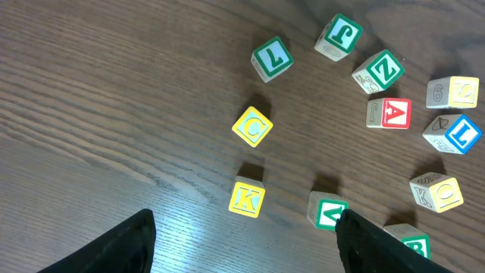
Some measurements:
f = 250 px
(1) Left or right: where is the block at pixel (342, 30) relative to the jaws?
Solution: right
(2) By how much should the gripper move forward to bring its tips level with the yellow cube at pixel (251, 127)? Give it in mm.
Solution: 148mm
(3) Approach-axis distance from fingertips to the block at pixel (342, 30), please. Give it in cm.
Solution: 19.0cm
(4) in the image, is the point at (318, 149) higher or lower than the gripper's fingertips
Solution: higher
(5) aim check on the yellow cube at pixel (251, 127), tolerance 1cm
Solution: no
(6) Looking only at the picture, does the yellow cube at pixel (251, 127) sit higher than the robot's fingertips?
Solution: yes
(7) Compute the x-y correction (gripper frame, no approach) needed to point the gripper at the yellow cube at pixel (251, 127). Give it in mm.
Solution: right by 7mm / down by 25mm
